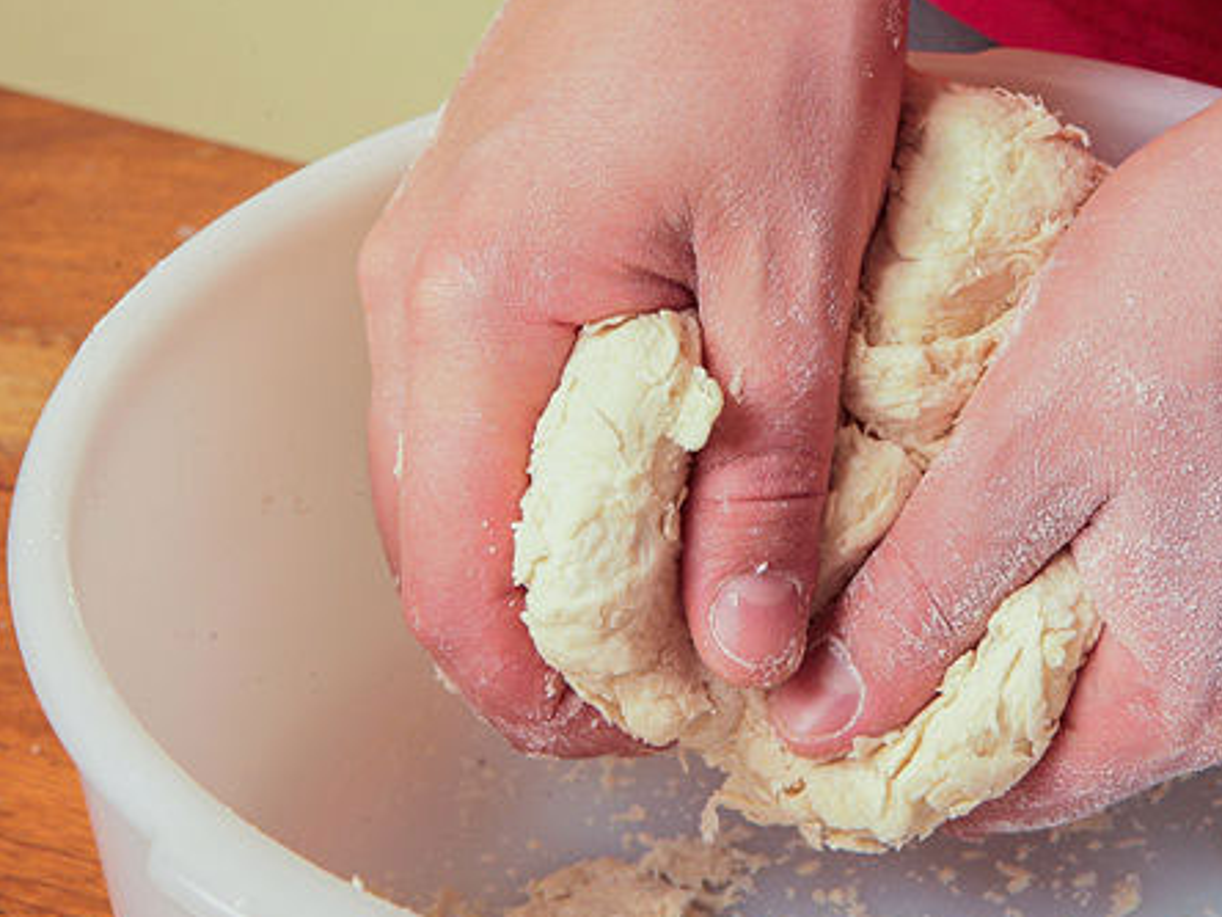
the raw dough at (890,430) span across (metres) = 0.113
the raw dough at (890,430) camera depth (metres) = 0.592
